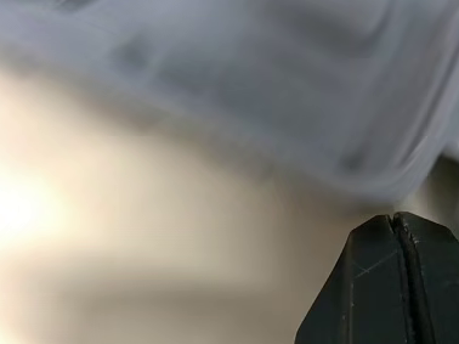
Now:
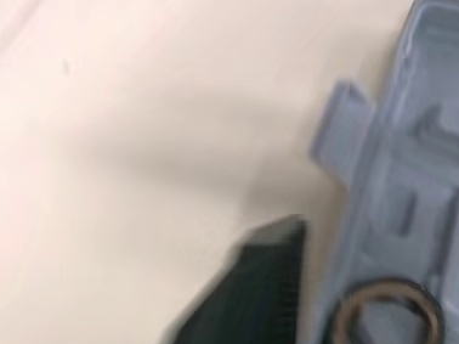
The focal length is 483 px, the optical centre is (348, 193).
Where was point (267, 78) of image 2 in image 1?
out of view
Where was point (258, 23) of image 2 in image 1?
out of view
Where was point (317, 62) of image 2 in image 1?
out of view
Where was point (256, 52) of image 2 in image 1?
out of view
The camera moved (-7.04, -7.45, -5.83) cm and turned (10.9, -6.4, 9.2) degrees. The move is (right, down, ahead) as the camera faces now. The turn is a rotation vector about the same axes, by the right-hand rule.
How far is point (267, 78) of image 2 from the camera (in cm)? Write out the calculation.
Same point in image 1: out of view, so can't triangulate
Depth ≈ 23.1 cm
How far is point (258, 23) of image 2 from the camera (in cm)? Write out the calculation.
Same point in image 1: out of view, so can't triangulate
Depth ≈ 24.7 cm
